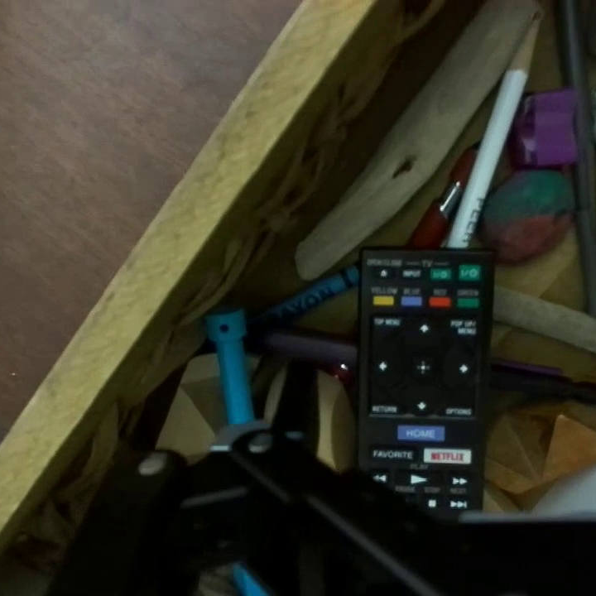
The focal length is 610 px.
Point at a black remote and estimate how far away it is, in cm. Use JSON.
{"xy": [426, 290], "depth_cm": 20.7}
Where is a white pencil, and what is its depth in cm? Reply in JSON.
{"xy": [515, 79], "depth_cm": 21.2}
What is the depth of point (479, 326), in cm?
20.9
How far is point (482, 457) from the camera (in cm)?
21.8
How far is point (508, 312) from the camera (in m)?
0.241
